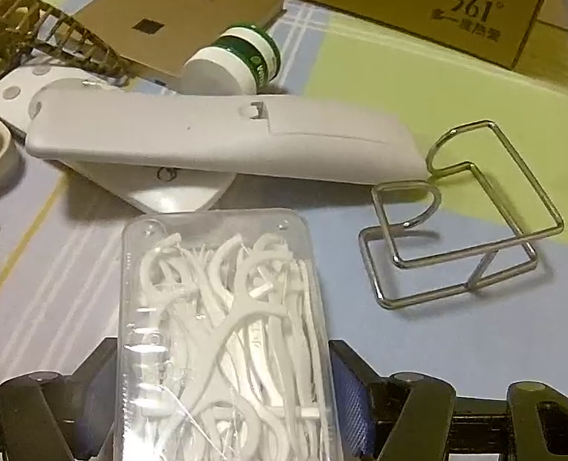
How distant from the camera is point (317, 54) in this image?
0.263m

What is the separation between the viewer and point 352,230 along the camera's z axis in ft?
0.670

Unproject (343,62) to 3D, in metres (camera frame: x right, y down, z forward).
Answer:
(0.030, -0.081, 0.261)

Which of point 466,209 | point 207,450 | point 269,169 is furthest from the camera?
point 466,209

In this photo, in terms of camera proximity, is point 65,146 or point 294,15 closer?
point 65,146

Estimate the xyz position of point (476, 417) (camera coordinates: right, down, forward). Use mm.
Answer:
(33, 32, 87)

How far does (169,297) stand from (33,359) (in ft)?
0.208

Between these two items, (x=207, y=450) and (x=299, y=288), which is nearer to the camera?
(x=207, y=450)

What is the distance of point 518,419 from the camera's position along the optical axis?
7.9 centimetres

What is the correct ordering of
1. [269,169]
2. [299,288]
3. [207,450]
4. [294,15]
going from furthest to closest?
1. [294,15]
2. [269,169]
3. [299,288]
4. [207,450]

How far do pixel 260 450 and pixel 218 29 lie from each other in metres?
0.205

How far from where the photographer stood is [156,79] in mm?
241

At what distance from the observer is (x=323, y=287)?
19.0 centimetres

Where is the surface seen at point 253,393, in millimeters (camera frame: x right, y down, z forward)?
(-6, 37, 123)

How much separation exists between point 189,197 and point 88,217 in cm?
4.0

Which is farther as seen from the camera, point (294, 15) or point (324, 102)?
point (294, 15)

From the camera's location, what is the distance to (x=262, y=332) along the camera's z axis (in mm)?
132

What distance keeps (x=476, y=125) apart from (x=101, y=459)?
204 mm

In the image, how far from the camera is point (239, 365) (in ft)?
0.416

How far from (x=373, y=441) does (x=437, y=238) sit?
0.119m

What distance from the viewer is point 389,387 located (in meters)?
0.102

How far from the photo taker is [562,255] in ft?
0.675
